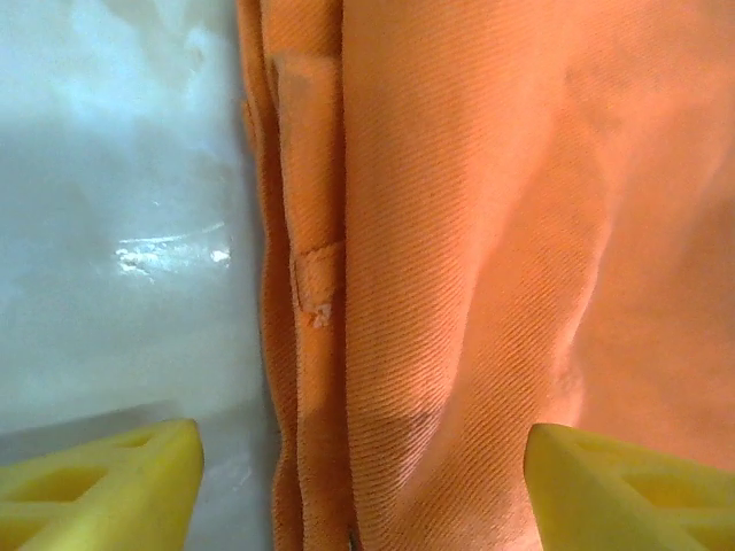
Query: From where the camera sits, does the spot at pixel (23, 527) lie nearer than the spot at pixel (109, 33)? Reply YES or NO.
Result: YES
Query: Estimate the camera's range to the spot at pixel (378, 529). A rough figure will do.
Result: ~10 cm
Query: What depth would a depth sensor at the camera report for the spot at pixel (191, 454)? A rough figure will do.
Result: ~9 cm
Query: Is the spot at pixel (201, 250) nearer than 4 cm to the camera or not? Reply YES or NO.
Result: NO
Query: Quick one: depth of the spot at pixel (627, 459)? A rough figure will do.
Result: ~7 cm
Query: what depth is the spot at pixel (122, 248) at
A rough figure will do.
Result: ~9 cm
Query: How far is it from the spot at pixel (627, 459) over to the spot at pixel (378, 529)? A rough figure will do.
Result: ~5 cm
